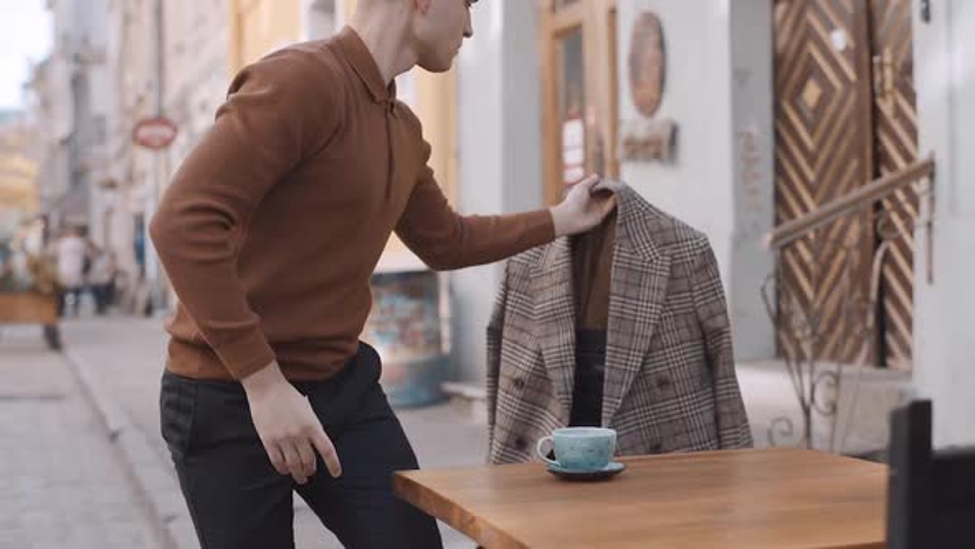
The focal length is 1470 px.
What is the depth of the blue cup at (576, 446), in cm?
253.5
